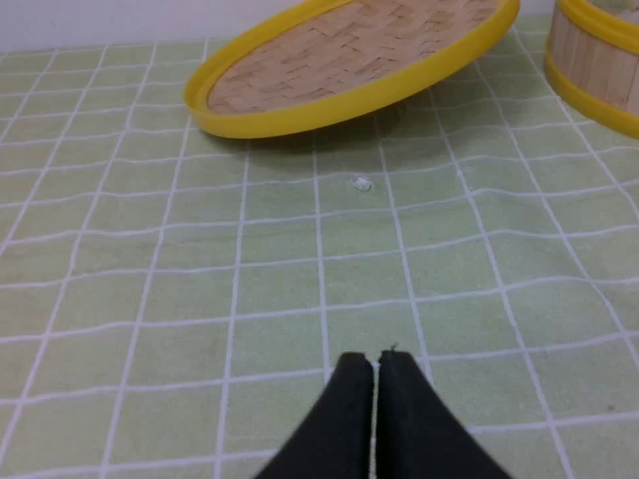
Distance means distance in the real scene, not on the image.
### distance the spot at pixel (74, 124) and the spot at pixel (200, 140)
approx. 11.6 cm

### distance the spot at pixel (68, 225) and the spot at pixel (316, 171)
approx. 16.1 cm

### distance the spot at pixel (168, 197) and the spot at pixel (359, 93)
approx. 14.5 cm

### Depth to the spot at pixel (195, 191), please.
approx. 40.6 cm

### Depth check: which is nearer the camera, the spot at pixel (74, 124) or the spot at pixel (359, 93)?
the spot at pixel (359, 93)

### Which of these two is further from the camera: the spot at pixel (200, 140), the spot at pixel (68, 225)?
the spot at pixel (200, 140)

### the spot at pixel (168, 197) further than 73 cm from cam
Return a boolean.
false

### Estimate how far from the lens the spot at pixel (316, 171) is.
approx. 41.0 cm

